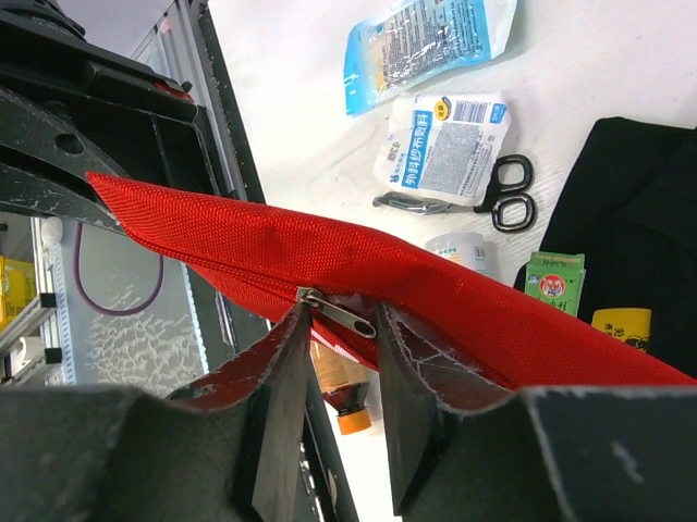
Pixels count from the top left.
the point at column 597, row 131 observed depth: 299 mm.
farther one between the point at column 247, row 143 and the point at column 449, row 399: The point at column 247, row 143.
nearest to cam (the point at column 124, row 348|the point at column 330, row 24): The point at column 330, row 24.
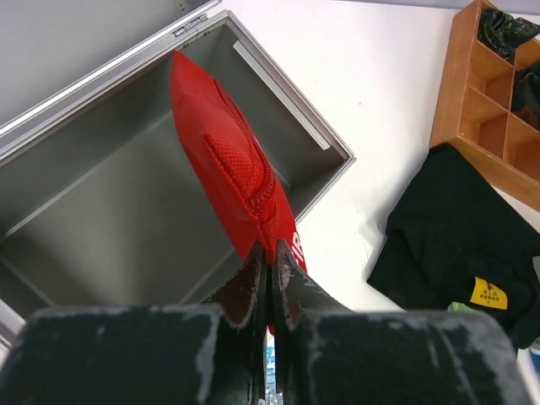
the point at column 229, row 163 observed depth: 126 mm.
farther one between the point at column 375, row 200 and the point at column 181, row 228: The point at column 375, row 200.
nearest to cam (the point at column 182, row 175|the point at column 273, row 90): The point at column 273, row 90.
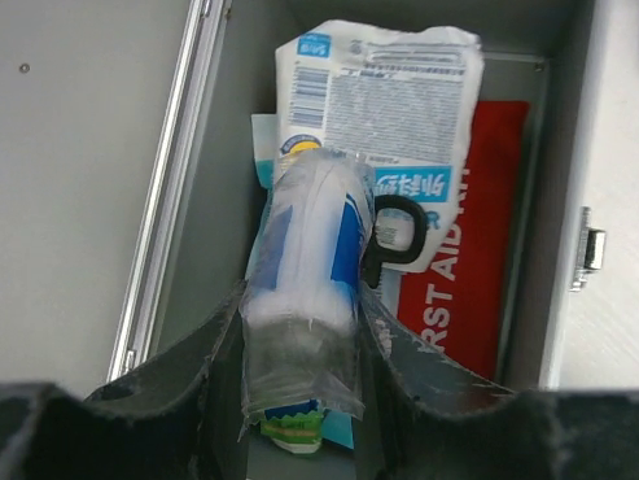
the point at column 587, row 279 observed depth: 278 mm.
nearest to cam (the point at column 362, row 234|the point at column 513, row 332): The point at column 362, row 234.
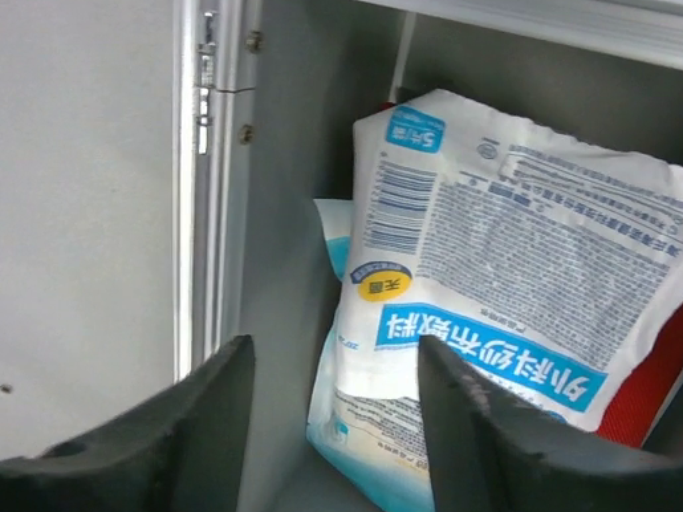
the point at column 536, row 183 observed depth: 130 mm.
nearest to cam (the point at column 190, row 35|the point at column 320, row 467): The point at column 190, row 35.
